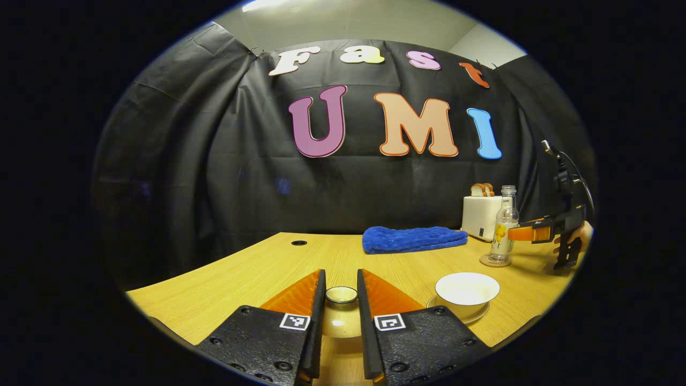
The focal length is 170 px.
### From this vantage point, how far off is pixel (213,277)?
About 238 millimetres from the camera.

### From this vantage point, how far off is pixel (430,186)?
About 628 millimetres from the camera.

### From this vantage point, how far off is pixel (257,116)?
About 637 millimetres from the camera.

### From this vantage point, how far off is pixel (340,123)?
About 573 millimetres from the camera.

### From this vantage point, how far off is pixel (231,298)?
About 187 millimetres from the camera.

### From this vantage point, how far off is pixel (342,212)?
About 687 millimetres from the camera.

